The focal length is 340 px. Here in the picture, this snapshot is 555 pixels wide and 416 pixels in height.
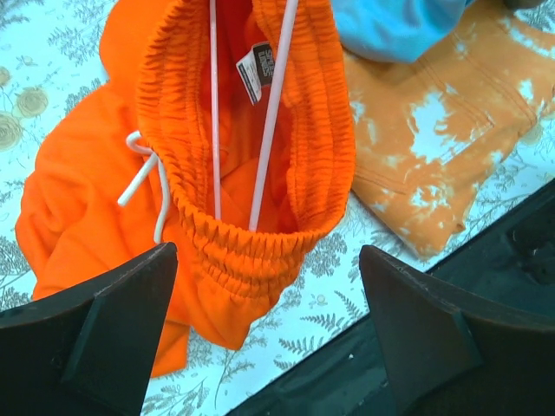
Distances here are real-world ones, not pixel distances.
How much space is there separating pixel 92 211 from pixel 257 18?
0.187 meters

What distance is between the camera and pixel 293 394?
32.1cm

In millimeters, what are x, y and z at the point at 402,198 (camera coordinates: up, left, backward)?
(13, -126, -324)

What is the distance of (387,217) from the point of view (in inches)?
13.08

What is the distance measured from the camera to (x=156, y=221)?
28.8cm

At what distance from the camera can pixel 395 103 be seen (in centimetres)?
34.6

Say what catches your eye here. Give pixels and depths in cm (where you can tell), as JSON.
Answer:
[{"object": "white drawstring", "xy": [143, 169]}, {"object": "hanger", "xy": [275, 96]}, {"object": "small label", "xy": [257, 70], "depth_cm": 25.1}]

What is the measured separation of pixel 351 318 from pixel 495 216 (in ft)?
0.657

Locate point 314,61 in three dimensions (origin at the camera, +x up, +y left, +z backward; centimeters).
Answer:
(9.7, -2.8, -21.9)

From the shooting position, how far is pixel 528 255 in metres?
0.367

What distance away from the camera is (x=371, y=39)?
31.9 centimetres

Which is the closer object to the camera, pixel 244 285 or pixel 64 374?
pixel 64 374

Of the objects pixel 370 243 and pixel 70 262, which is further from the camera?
pixel 370 243

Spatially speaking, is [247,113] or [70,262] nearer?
[70,262]

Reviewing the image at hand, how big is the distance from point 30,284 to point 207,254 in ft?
0.760

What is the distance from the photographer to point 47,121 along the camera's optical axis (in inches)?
12.71

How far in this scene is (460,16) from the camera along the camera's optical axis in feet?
0.941

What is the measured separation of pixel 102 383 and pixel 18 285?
0.284 m
